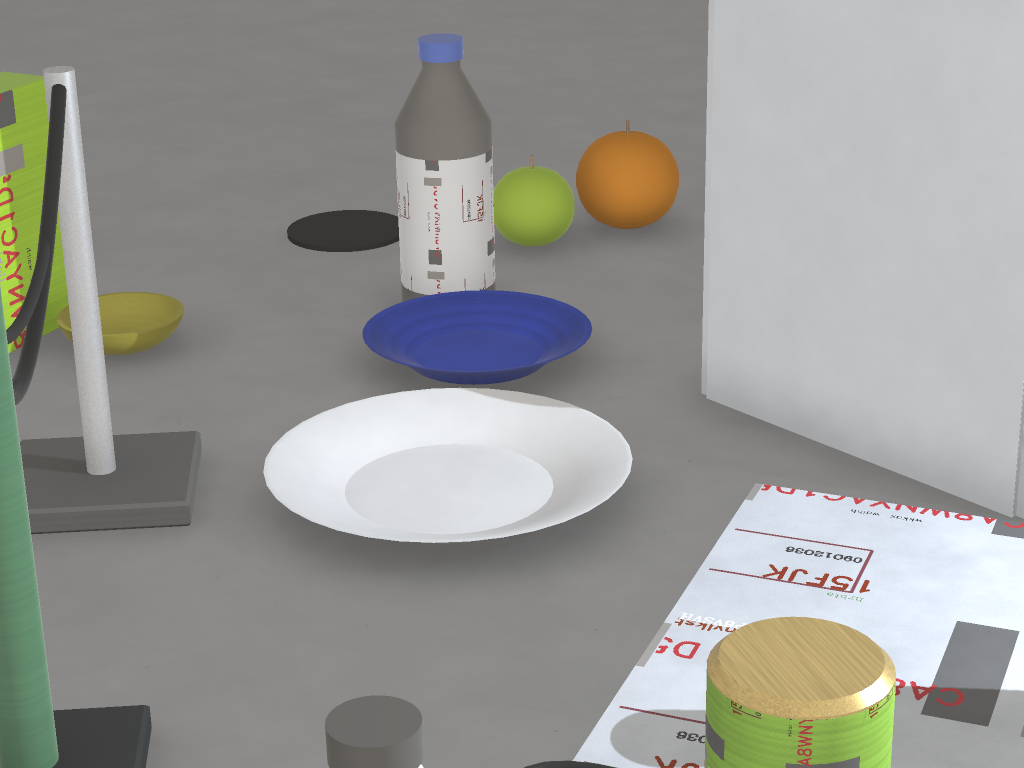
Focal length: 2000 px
> How much jaw opening does the bottle at (444,177) require?
A) 6 centimeters
B) 4 centimeters
C) 2 centimeters
A)
> Okay, and how long is the bottle at (444,177)?
A) 17 centimeters
B) 26 centimeters
A)
> Find which of the coaster at (345,231) and the bottle at (444,177) lies farther from the camera.
A) the bottle
B) the coaster
B)
